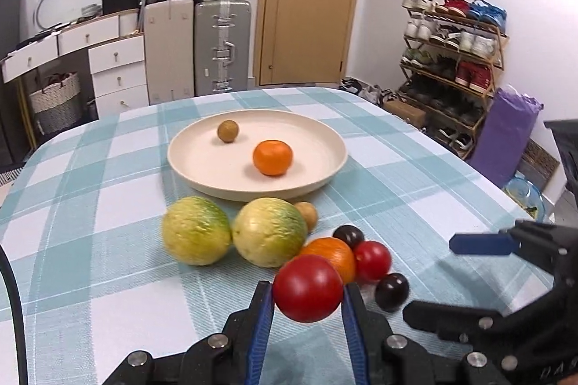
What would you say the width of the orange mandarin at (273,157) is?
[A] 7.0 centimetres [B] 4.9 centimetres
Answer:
B
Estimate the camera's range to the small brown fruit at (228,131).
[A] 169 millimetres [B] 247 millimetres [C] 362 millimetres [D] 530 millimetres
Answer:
C
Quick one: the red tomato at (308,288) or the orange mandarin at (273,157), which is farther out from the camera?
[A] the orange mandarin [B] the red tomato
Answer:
A
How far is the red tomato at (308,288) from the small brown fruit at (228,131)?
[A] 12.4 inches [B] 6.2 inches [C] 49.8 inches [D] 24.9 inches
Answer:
A
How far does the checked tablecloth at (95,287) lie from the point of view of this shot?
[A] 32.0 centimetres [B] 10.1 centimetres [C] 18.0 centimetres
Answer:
C
